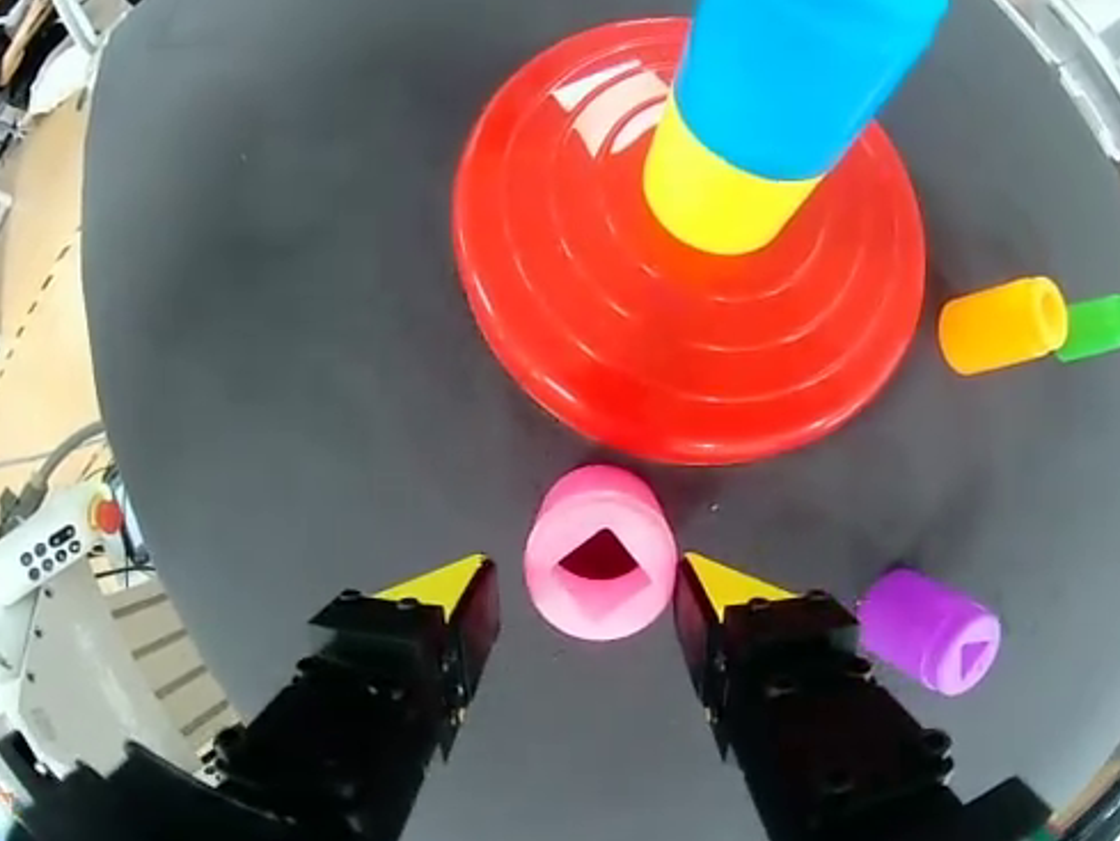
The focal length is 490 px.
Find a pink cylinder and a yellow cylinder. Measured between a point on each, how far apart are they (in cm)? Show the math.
Pink cylinder: pixel (614, 599), depth ~ 10.6 cm
Yellow cylinder: pixel (1006, 324), depth ~ 12.5 cm
Difference in the image plane ~ 15.6 cm
Depth difference = 12.5 - 10.6 = 1.9 cm
Distance = sqrt(difference in the image plane**2 + depth difference**2) = sqrt(15.6**2 + 1.9**2) = 15.7 cm
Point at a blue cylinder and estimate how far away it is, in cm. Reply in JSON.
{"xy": [818, 8], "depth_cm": 4.8}
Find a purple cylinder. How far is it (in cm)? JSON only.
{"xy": [931, 631], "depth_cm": 11.2}
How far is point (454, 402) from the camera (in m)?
0.16
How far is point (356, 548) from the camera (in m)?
0.15
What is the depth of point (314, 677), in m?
0.07
